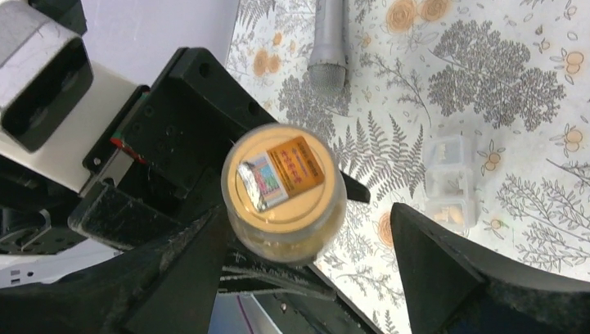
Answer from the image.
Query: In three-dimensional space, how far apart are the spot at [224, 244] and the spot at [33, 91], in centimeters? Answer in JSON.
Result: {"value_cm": 8.6}
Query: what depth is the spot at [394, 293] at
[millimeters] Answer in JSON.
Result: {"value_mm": 388}
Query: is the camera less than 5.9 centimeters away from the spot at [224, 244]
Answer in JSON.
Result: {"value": false}
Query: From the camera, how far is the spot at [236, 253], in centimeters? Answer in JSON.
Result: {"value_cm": 17.0}
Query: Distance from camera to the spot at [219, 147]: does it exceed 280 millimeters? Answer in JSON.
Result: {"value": false}
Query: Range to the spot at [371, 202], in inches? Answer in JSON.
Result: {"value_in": 16.3}
